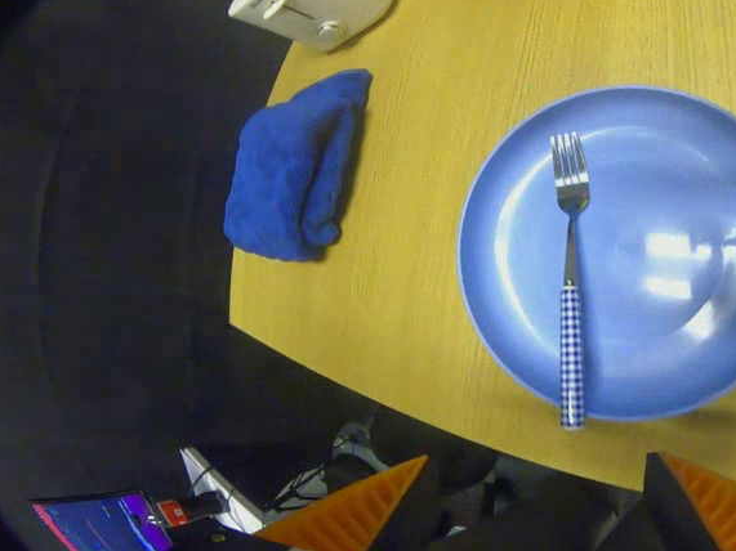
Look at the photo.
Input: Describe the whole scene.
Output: A light wooden table with a blue plate, a fork with a checkered handle and a crumpled blue cloth is seen from above. Part of a white appliance is at the top edge, and orange gripper fingers show at the bottom. Beyond the table is a dark area with a lit screen and some cables at the lower left.
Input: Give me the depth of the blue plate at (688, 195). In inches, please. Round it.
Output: 7
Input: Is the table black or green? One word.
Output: Neither
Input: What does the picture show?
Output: A wooden table holds a blue plate with a fork on it, a folded blue cloth and part of a white appliance.
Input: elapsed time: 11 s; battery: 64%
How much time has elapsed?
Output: 11 seconds
